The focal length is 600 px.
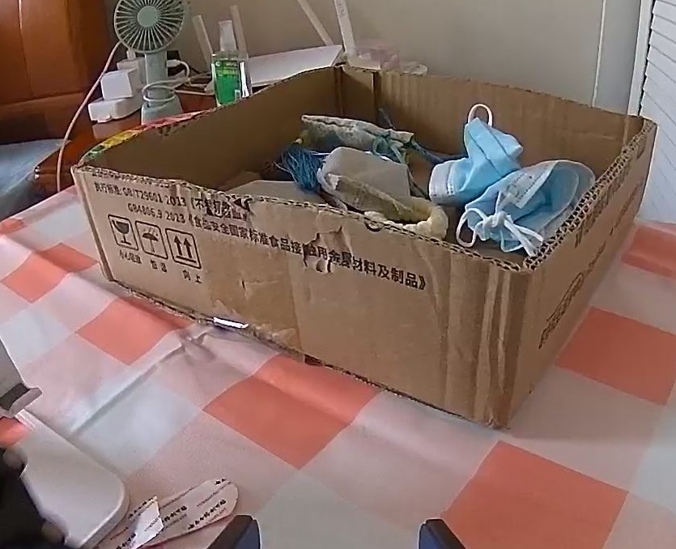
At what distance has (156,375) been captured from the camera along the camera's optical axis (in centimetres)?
27.0

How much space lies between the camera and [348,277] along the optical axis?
0.229 meters

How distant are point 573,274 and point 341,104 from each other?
11.63 inches

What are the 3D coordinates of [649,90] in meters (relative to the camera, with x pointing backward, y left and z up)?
(-0.791, -0.456, 0.295)

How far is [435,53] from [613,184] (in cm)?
77.0

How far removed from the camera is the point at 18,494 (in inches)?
6.04

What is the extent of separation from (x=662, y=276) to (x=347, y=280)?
0.668 feet

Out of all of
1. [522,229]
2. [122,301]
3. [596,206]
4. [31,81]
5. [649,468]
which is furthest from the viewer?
[31,81]

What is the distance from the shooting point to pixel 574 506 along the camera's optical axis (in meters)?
0.191

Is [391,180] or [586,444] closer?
[586,444]

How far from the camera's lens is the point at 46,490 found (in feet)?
0.680

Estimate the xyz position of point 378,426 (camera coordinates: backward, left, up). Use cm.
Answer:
(-23.5, -1.6, -6.0)

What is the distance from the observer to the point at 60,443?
0.755 ft

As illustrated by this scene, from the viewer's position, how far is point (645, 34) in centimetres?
78.4

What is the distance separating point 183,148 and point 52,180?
0.457 metres

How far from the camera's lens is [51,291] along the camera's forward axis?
1.142ft

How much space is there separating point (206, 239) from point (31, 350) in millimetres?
123

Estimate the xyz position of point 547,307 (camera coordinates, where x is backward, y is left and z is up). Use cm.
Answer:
(-21.6, -7.8, -1.0)

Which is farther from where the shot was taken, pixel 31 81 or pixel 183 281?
pixel 31 81

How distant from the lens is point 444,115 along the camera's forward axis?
0.440 metres

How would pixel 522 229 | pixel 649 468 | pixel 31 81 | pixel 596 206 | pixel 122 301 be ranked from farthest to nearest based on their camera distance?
pixel 31 81 → pixel 122 301 → pixel 522 229 → pixel 596 206 → pixel 649 468

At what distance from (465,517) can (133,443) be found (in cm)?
13.7

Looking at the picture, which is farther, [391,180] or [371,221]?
[391,180]
